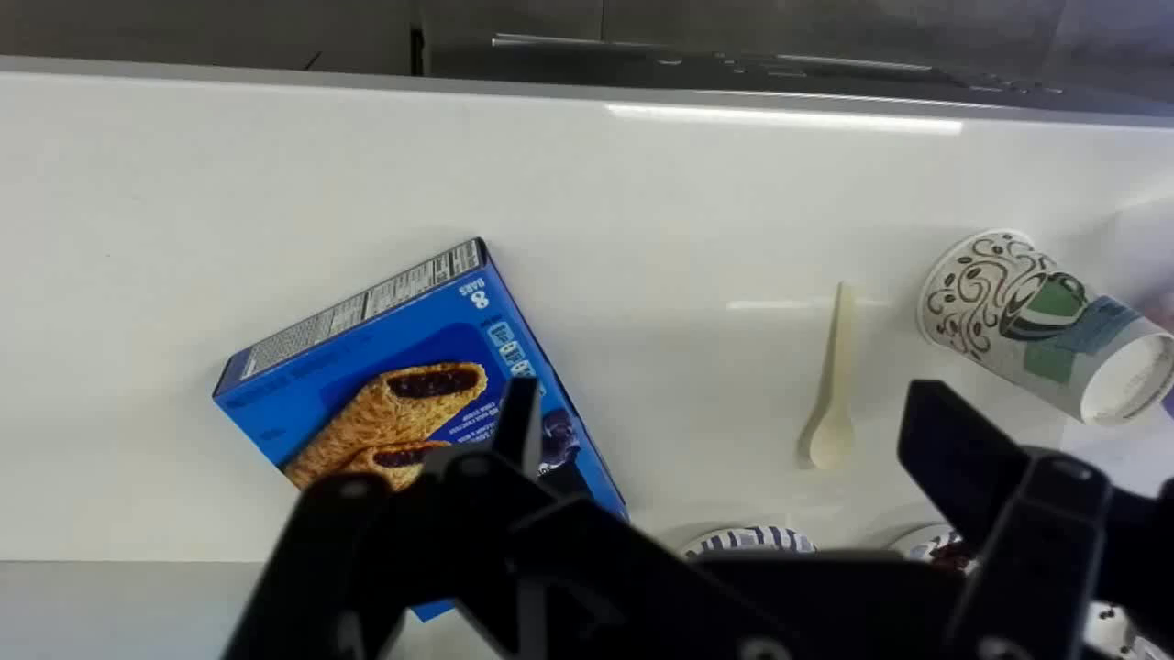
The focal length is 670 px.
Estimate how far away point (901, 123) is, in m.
0.375
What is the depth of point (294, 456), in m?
0.343
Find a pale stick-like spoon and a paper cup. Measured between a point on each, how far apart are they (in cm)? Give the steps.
Pale stick-like spoon: at (829, 436), depth ≈ 48.1 cm
Paper cup: at (1009, 310), depth ≈ 38.6 cm
Offset across the image ≈ 11.2 cm
Depth offset = 48.1 − 38.6 = 9.5 cm
Total distance = √(offset across the image² + depth offset²) = √(11.2² + 9.5²) = 14.7 cm
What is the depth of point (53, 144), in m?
0.290
